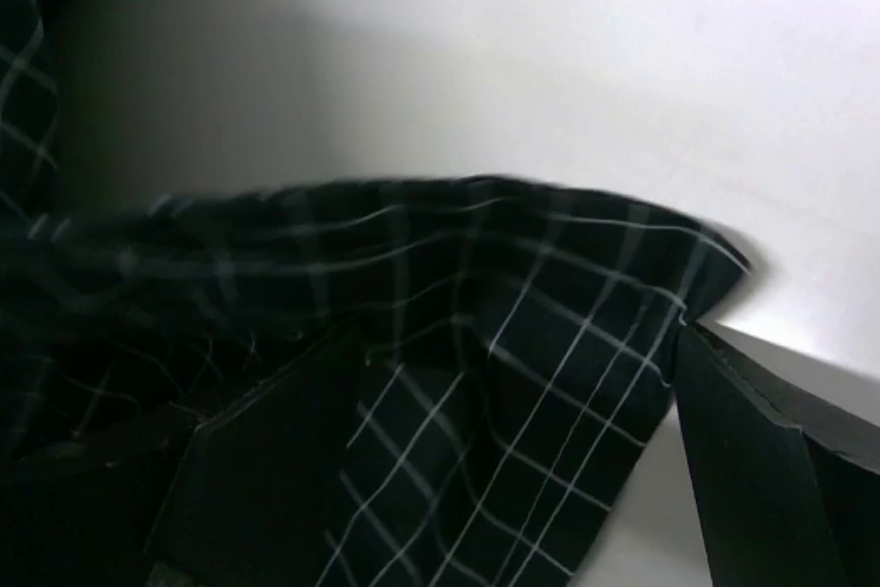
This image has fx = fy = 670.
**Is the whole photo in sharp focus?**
No, parts of it are blurred, especially toward the left side.

**How far do I need to slide sideways to line up with the point at (495, 342) (mm)? Roughly is fine. Just the number. Positive means right.**
-6

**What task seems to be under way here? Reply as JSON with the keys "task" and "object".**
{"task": "handling or arranging cloth with a gripper", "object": "dark checked fabric"}

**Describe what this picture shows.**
Dark cloth with a pale grid pattern is bunched up between two black gripper fingers, over a plain white surface.

